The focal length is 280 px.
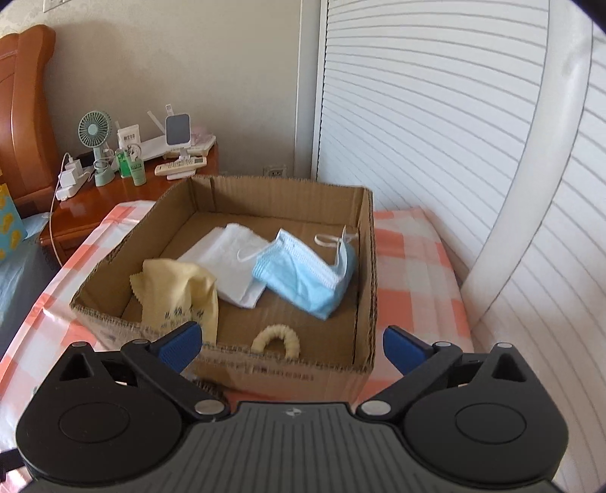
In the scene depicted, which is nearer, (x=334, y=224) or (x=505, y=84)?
(x=505, y=84)

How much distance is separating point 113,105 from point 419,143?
0.883 meters

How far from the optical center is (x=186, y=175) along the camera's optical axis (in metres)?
0.641

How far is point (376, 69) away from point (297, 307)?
51.1 cm

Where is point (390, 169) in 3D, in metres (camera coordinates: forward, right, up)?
(0.519, 0.192, 0.181)

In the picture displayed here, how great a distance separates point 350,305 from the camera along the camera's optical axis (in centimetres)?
27.5

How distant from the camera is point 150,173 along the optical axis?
0.669 meters

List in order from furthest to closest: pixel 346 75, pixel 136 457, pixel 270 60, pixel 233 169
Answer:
pixel 233 169
pixel 270 60
pixel 346 75
pixel 136 457

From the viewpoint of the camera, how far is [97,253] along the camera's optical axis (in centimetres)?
35.3

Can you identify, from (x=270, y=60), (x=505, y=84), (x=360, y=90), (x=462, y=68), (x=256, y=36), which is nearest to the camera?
(x=505, y=84)

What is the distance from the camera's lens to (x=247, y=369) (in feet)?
0.592

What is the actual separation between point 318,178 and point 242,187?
640mm

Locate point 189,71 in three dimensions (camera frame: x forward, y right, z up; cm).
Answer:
(68.7, -32.2, 58.1)

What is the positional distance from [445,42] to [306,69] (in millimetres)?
591

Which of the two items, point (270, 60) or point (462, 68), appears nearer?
point (462, 68)

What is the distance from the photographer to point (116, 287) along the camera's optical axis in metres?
0.253

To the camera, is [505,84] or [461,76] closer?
[505,84]

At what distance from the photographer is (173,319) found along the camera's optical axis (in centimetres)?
24.1

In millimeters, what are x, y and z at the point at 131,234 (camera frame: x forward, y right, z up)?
(271, -177, 28)

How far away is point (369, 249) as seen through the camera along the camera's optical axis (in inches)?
10.03

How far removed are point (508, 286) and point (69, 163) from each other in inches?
39.21

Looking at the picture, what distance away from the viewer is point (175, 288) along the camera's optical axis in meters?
0.257

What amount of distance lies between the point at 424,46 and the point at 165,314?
1.702 ft
